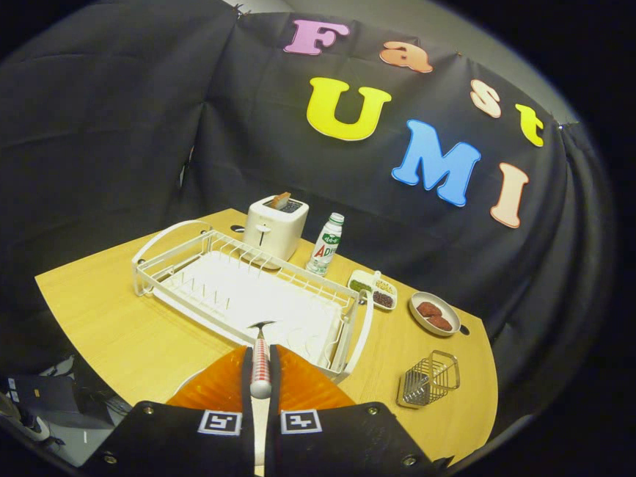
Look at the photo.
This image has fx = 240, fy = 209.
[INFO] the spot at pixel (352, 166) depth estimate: 89.8 cm.
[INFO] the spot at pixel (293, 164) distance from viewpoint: 92.4 cm.
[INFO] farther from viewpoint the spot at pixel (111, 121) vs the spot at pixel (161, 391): The spot at pixel (111, 121).
